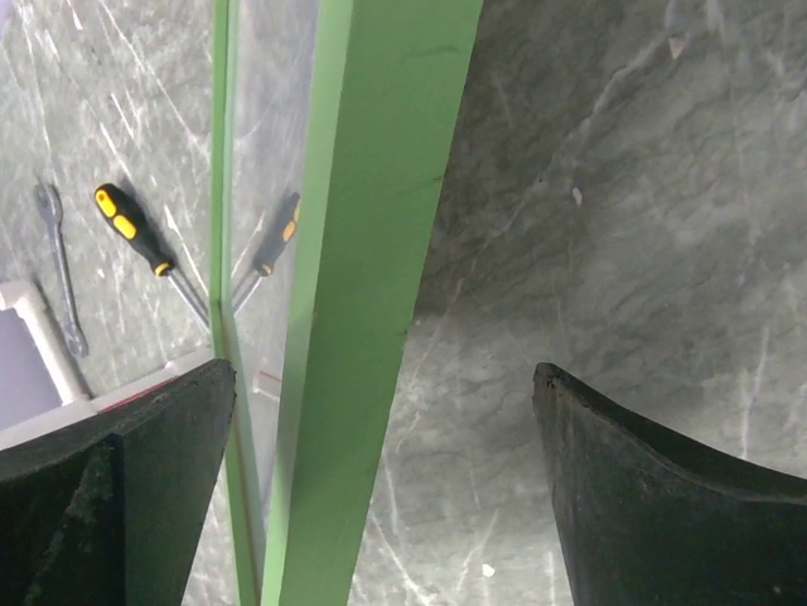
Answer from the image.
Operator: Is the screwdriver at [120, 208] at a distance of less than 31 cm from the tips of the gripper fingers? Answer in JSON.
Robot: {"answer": false}
